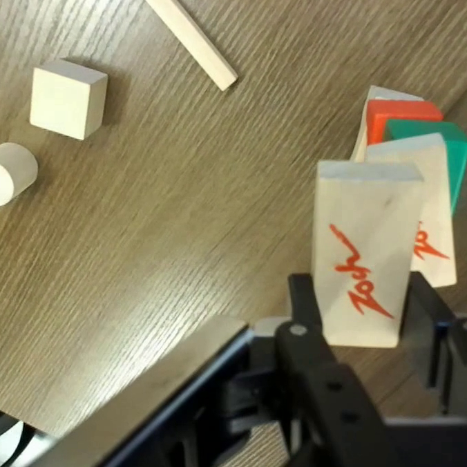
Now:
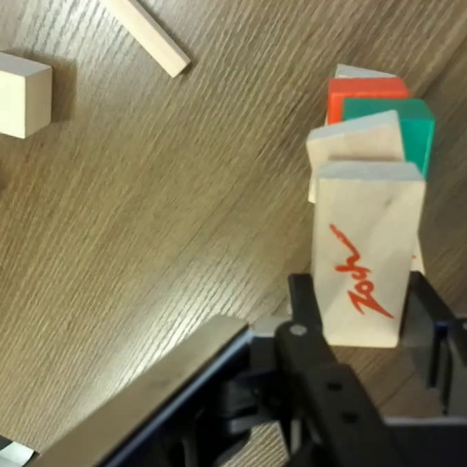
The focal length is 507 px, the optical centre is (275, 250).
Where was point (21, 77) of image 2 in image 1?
[87, 85]
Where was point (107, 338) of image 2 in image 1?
[134, 328]
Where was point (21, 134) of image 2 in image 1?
[81, 136]
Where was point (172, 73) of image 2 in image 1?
[222, 87]
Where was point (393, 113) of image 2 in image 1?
[438, 136]
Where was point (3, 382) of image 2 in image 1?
[28, 368]
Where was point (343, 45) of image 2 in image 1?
[377, 69]
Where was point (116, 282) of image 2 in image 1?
[148, 276]
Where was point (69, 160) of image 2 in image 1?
[115, 161]
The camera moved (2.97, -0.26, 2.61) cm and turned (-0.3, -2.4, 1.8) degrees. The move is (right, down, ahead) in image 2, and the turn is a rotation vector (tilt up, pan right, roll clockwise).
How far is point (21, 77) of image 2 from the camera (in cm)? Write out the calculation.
Match in image 1: (87, 85)
Lens distortion: small
Without the rotation = (87, 85) rotated by (0.3, 2.4, -1.8) degrees = (105, 90)
Disparity in x = 105 - 21 = 84 px
Pixels from centre = 105 - 275 = -170 px
Depth = (focal length · move right - pixels from centre · move ahead) / disparity = (507 · 2.97 - (-170) · 2.61) / 84 = (1505.79 - (-443.7)) / 84 = 1949.49 / 84 = 23.2 cm
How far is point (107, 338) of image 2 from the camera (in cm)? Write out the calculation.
Match in image 1: (134, 328)
Lens distortion: small
Without the rotation = (134, 328) rotated by (0.3, 2.4, -1.8) degrees = (159, 328)
Disparity in x = 159 - 107 = 52 px
Pixels from centre = 159 - 275 = -116 px
Depth = (focal length · move right - pixels from centre · move ahead) / disparity = (507 · 2.97 - (-116) · 2.61) / 52 = (1505.79 - (-302.76)) / 52 = 1808.55 / 52 = 34.8 cm
